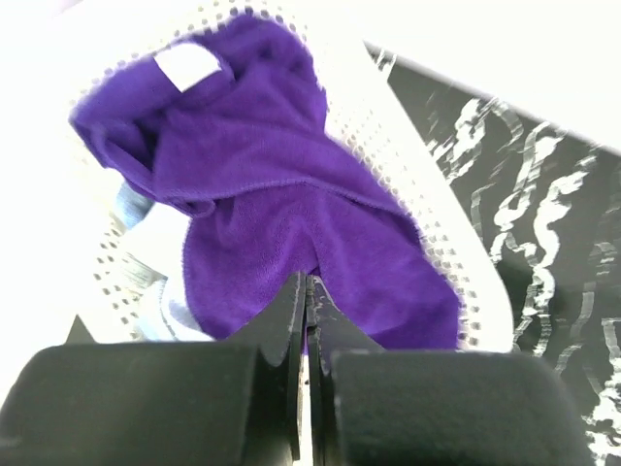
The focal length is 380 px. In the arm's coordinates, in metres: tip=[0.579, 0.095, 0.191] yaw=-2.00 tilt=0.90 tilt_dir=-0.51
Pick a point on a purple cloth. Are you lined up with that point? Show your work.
Purple cloth: at (236, 150)
Going straight down, the gripper lands at: (288, 266)
Gap right in the picture ≈ -0.040 m
Gap up in the picture ≈ 0.085 m
Picture right, in the arm's axes = (cos(yaw), sin(yaw)) = (cos(-2.00), sin(-2.00)) = (-0.416, -0.909)
Picture up, in the arm's axes = (-sin(yaw), cos(yaw)) = (0.909, -0.416)
Move = gap right × picture right + gap up × picture up = -0.040 × (-0.416, -0.909) + 0.085 × (0.909, -0.416) = (0.094, 0.001) m
Target = tip + move = (0.579, 0.095) + (0.094, 0.001) = (0.673, 0.096) m
Distance to move = √(0.094² + 0.001²) = 0.094 m
Lined up (within 0.02 m)? 0.094 ≥ 0.02, so no
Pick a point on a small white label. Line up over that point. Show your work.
Small white label: at (186, 62)
Going straight down, the gripper lands at: (288, 266)
Gap right in the picture ≈ -0.075 m
Gap up in the picture ≈ 0.144 m
Picture right, in the arm's axes = (cos(yaw), sin(yaw)) = (cos(-2.00), sin(-2.00)) = (-0.416, -0.909)
Picture up, in the arm's axes = (-sin(yaw), cos(yaw)) = (0.909, -0.416)
Move = gap right × picture right + gap up × picture up = -0.075 × (-0.416, -0.909) + 0.144 × (0.909, -0.416) = (0.162, 0.008) m
Target = tip + move = (0.579, 0.095) + (0.162, 0.008) = (0.741, 0.103) m
Distance to move = √(0.162² + 0.008²) = 0.162 m
Already lined up (within 0.02 m)? 0.162 ≥ 0.02, so no
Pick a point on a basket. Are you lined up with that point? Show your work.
Basket: at (100, 36)
Going straight down, the gripper lands at: (288, 266)
Gap right in the picture ≈ -0.128 m
Gap up in the picture ≈ 0.152 m
Picture right, in the arm's axes = (cos(yaw), sin(yaw)) = (cos(-2.00), sin(-2.00)) = (-0.416, -0.909)
Picture up, in the arm's axes = (-sin(yaw), cos(yaw)) = (0.909, -0.416)
Move = gap right × picture right + gap up × picture up = -0.128 × (-0.416, -0.909) + 0.152 × (0.909, -0.416) = (0.191, 0.053) m
Target = tip + move = (0.579, 0.095) + (0.191, 0.053) = (0.770, 0.148) m
Distance to move = √(0.191² + 0.053²) = 0.198 m
Lined up (within 0.02 m)? 0.198 ≥ 0.02, so no
